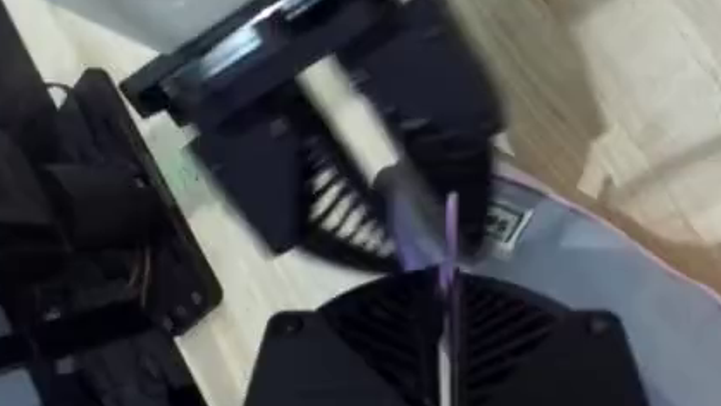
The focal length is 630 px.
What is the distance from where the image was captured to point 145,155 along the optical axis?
1.571 ft

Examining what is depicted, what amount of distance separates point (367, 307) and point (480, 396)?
47 mm

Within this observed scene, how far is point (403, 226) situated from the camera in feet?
0.785

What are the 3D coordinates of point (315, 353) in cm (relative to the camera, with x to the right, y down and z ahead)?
(-1.1, 3.6, 15.3)

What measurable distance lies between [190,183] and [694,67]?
13.16 inches

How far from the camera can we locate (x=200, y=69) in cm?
20.9

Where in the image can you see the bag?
(708, 391)

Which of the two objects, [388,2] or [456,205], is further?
[456,205]

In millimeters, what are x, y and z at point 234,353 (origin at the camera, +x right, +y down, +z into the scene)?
(-88, 107, 456)

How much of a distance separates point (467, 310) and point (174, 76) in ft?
0.395

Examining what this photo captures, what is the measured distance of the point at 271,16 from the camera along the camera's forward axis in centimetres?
19.8

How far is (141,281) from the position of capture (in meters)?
0.484

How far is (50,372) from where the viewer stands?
2268mm

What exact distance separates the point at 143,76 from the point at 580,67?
190mm

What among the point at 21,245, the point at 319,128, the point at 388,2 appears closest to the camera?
the point at 388,2

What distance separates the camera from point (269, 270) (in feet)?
1.401

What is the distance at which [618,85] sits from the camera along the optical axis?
28.0cm

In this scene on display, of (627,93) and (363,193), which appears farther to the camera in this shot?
(627,93)
